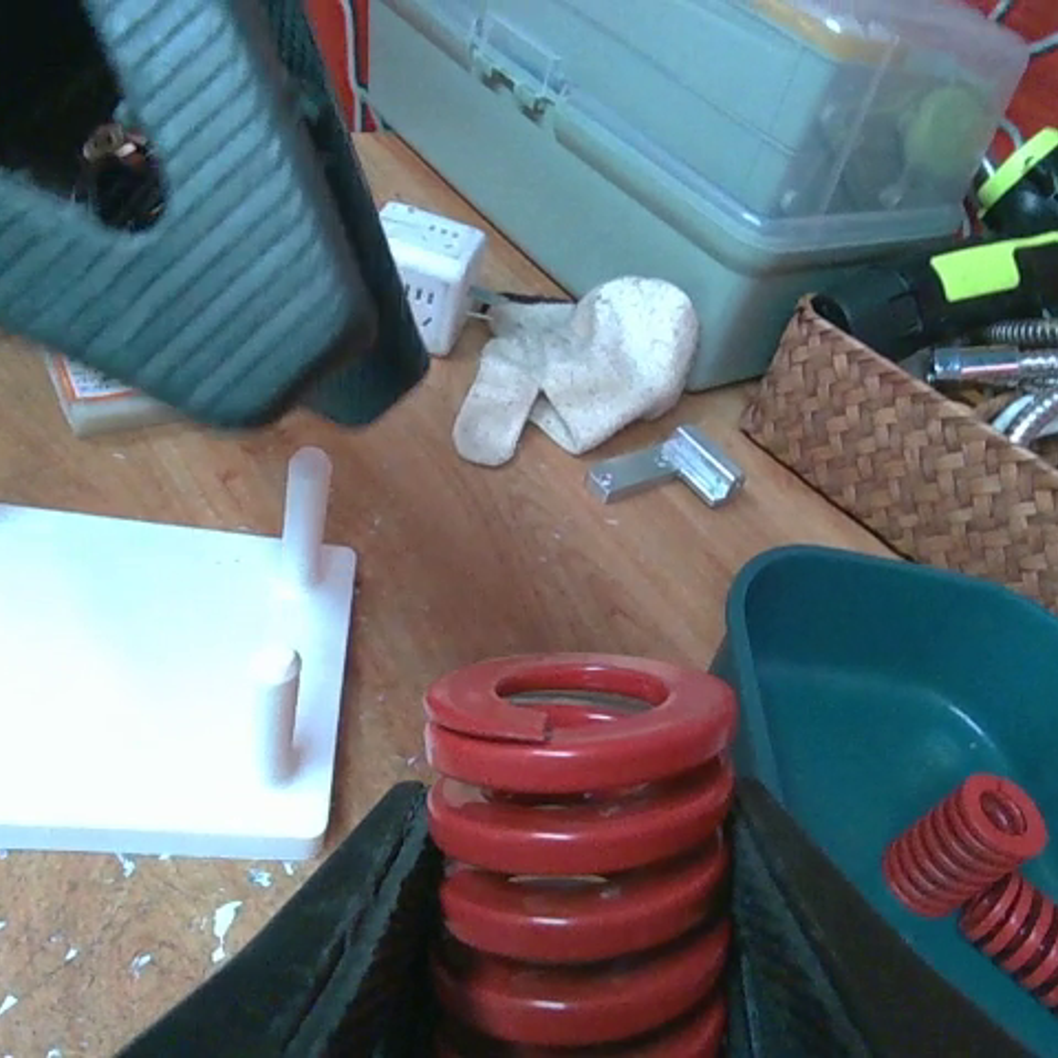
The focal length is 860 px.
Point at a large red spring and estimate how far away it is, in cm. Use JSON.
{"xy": [585, 792], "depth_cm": 6.8}
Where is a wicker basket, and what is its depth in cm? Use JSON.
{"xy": [898, 452], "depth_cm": 43.0}
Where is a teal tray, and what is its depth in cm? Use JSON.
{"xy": [887, 677], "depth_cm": 37.0}
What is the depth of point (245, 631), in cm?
29.5
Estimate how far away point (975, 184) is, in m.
0.527
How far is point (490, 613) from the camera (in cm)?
35.1
